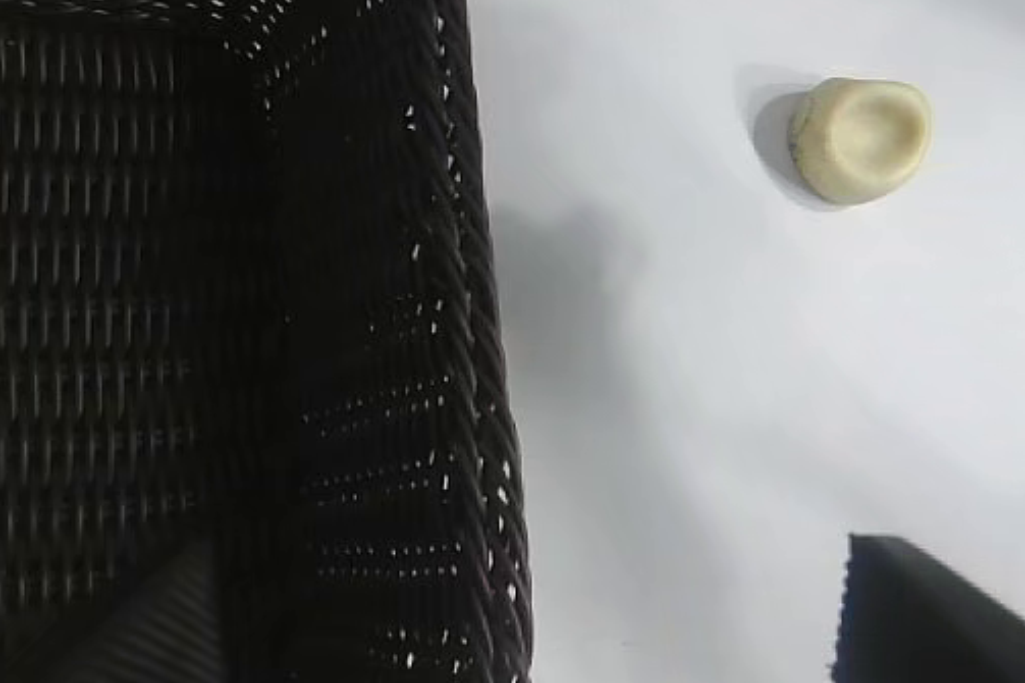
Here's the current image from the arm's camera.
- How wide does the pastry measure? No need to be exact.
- about 6 centimeters
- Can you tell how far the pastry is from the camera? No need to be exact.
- about 50 centimeters
